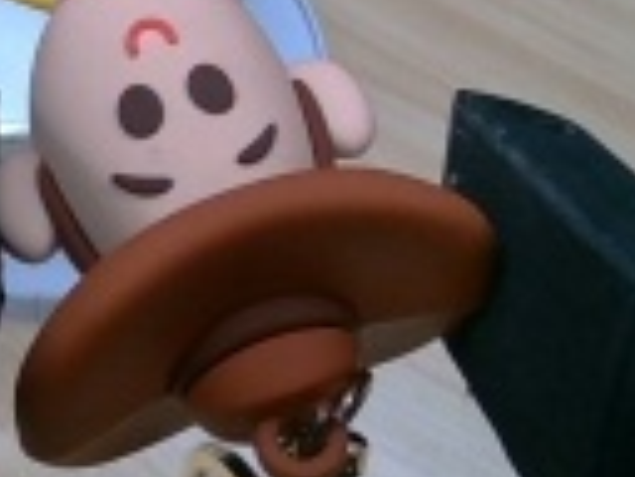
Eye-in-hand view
line length the surface at x=324, y=320 to the surface at x=473, y=72 - 29.9 cm
3D dist the surface at x=7, y=221 to the surface at x=275, y=310 - 3.0 cm
distance from camera to the surface at x=275, y=310 - 8.4 cm
the surface at x=255, y=245 camera distance - 7.9 cm
estimated 3D distance, the surface at x=255, y=245 to the surface at x=190, y=161 - 1.2 cm
distance camera to the surface at x=518, y=260 - 9.2 cm
